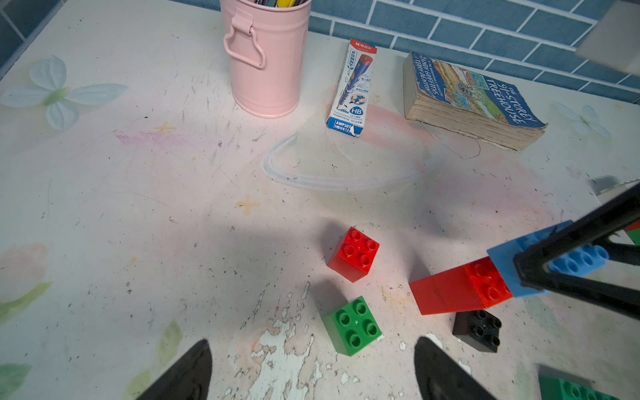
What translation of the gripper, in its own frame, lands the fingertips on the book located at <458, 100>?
You'd move 8.5 inches to the right, 3.1 inches up and 12.0 inches forward.
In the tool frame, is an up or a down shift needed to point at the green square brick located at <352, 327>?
Move the gripper down.
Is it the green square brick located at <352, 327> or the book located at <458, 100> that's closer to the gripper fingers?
The green square brick is the nearer one.
